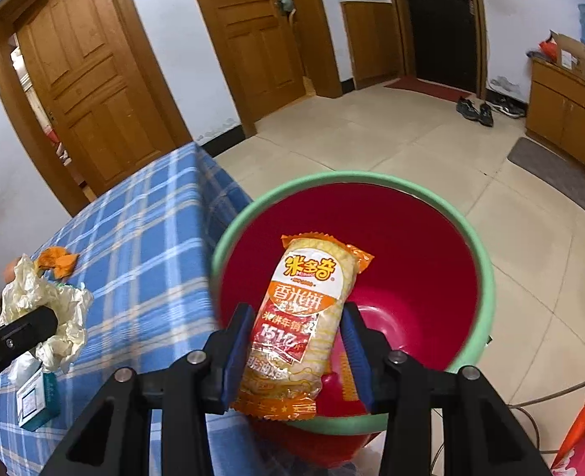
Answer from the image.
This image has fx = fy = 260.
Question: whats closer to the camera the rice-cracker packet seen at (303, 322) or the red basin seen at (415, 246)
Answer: The rice-cracker packet.

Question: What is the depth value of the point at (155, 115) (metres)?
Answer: About 1.434 metres.

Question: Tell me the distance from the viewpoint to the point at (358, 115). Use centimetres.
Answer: About 163.6 centimetres.

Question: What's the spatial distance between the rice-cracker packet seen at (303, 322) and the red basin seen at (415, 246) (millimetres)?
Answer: About 215 millimetres.

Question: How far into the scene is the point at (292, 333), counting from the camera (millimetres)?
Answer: About 101 millimetres.

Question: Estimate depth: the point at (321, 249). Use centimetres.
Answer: About 12.9 centimetres.

